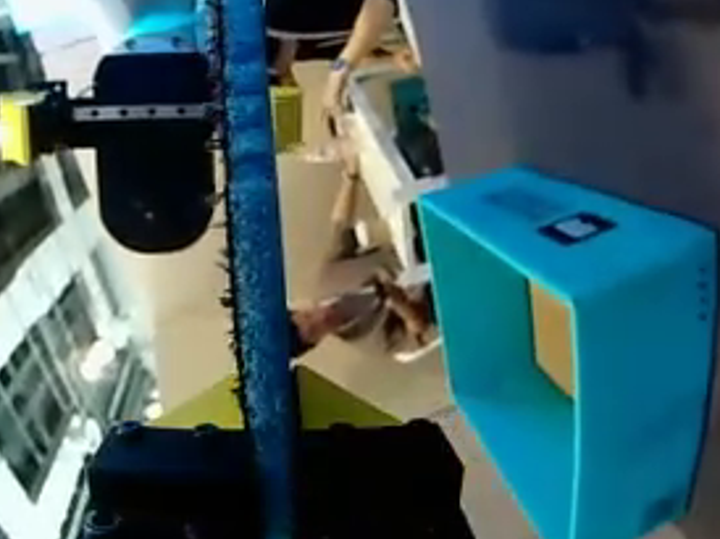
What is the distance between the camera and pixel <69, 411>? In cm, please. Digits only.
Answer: 593.3
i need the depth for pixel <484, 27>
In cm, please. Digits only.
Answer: 63.1
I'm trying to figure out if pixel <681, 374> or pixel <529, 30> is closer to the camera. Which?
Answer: pixel <681, 374>
